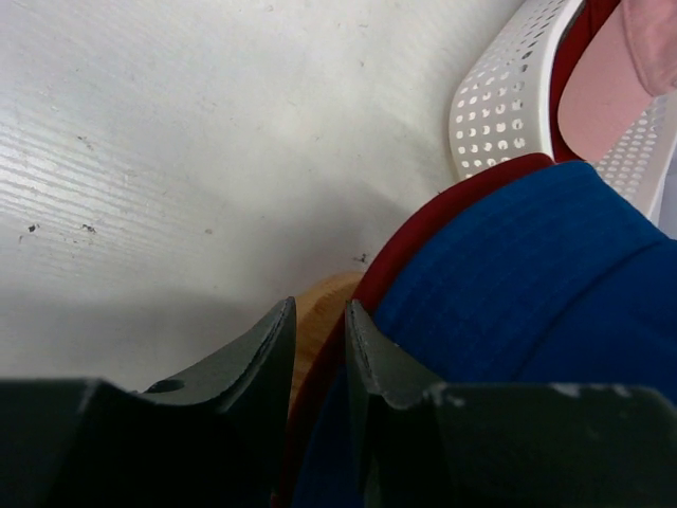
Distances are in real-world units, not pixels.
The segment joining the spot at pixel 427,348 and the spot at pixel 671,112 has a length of 0.523 m.
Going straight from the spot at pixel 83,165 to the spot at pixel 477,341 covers 0.165 m.
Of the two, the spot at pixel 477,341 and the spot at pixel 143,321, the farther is the spot at pixel 143,321.
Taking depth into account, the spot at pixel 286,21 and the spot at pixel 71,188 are 0.142 m apart.
